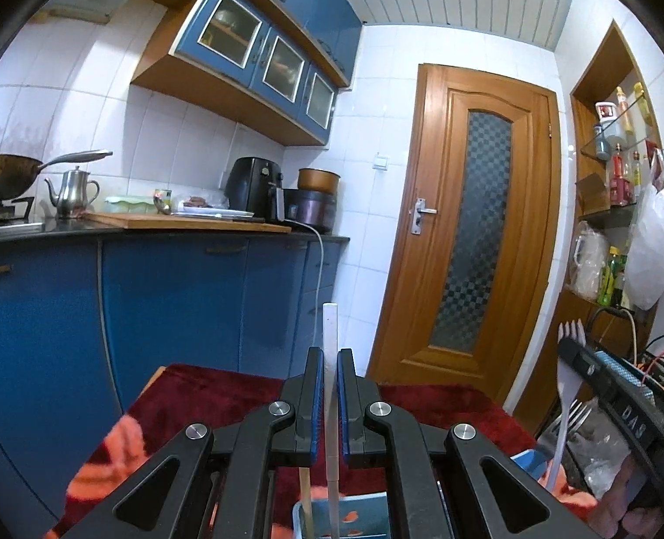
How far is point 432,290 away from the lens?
4.160ft

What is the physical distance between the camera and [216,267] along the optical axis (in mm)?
690

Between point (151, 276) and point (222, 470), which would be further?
point (151, 276)

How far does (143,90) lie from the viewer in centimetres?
67.5

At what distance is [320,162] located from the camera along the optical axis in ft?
4.996

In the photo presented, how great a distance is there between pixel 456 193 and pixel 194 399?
130.8cm

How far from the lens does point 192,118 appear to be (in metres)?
0.940

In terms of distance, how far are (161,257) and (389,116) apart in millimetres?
1366

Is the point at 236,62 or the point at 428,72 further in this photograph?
the point at 428,72

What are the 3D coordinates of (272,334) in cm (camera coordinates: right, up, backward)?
(-23.6, -25.7, -102.8)

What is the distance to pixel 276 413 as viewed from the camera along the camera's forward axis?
0.242 ft

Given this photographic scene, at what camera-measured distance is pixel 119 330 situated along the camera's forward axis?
43.4 centimetres

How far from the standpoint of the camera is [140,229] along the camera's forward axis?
17.71 inches

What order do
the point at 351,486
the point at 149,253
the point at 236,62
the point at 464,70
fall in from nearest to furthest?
1. the point at 351,486
2. the point at 149,253
3. the point at 236,62
4. the point at 464,70

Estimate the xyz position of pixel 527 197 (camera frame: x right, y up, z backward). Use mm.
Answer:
(981, 378, -1067)

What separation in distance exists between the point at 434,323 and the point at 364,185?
2.686 ft

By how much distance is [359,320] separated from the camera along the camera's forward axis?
150.8 centimetres

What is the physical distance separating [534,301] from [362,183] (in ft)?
3.695

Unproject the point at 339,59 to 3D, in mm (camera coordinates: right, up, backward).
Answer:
(39, 1189, -1179)

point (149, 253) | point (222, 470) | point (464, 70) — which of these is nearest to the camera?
point (222, 470)

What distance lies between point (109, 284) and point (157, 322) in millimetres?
163

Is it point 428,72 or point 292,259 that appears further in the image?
point 428,72

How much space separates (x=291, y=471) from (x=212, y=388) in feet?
0.550
